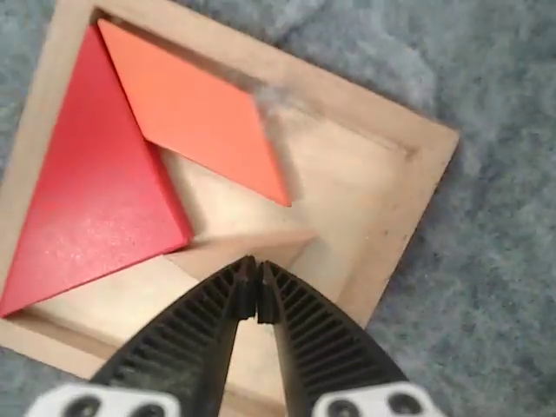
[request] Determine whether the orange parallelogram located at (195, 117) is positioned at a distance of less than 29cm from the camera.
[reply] Yes.
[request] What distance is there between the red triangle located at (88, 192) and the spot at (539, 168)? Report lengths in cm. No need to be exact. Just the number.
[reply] 14
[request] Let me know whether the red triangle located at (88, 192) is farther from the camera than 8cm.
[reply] Yes.
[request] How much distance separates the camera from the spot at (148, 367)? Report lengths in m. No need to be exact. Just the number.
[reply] 0.08
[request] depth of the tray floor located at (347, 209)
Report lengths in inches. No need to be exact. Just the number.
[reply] 5
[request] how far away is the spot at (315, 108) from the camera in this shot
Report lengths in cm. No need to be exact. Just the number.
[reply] 12
